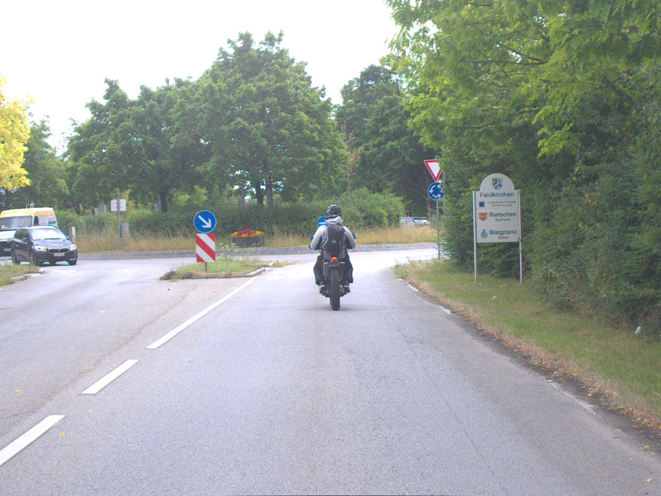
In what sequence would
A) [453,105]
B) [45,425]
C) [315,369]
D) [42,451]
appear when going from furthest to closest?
[453,105]
[315,369]
[45,425]
[42,451]

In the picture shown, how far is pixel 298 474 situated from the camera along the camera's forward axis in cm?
839

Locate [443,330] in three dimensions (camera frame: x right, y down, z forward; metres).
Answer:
(1.55, 1.13, 19.41)

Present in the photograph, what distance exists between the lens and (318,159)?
200 ft

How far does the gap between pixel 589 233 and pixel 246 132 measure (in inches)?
1568

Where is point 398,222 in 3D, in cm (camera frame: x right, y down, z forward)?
(315, -120, 6604)

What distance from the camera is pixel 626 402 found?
1142 centimetres

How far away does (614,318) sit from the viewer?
791 inches

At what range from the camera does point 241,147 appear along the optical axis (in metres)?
67.9

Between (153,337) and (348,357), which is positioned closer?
(348,357)

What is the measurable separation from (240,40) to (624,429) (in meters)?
55.1

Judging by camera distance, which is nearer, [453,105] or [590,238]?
[590,238]

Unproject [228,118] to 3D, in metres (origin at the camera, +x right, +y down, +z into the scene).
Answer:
(-4.42, -5.57, 61.31)

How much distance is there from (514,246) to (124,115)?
3626cm

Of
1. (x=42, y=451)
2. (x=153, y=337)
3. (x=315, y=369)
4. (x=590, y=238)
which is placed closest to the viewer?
(x=42, y=451)

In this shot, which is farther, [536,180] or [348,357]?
[536,180]

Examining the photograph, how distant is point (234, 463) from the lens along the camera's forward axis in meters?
8.77

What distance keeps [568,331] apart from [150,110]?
48.8m

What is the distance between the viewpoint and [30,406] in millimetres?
11409

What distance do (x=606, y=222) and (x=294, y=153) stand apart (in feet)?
154

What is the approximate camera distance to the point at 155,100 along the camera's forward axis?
68555mm

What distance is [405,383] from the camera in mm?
13277

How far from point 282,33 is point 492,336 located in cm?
4633
